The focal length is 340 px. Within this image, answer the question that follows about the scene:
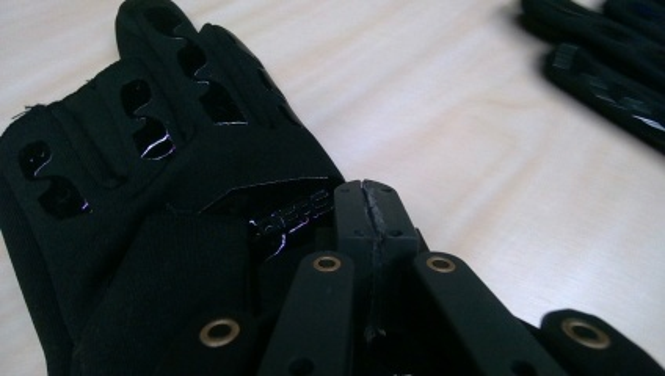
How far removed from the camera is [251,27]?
153 mm

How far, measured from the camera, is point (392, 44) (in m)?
0.154

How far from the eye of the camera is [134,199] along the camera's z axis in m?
0.091

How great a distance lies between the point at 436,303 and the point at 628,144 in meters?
0.137

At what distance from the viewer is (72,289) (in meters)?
0.080

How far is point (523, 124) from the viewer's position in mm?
141

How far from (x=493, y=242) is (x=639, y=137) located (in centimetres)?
8.6

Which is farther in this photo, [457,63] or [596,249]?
[457,63]

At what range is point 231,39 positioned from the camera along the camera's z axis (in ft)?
0.452

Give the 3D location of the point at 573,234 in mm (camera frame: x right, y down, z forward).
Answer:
(88, 17, 123)

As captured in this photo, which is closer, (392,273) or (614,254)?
(392,273)

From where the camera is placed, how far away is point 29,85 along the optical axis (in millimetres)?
135

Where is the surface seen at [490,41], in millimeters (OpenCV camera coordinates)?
(74, -69, 160)

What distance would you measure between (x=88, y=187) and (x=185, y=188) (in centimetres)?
2.5

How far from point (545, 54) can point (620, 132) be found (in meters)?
0.048

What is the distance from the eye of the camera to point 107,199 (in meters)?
0.090

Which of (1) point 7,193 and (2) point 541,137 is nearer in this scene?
(1) point 7,193

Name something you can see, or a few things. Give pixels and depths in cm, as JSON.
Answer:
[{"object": "black glove", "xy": [148, 195], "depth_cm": 9.2}]
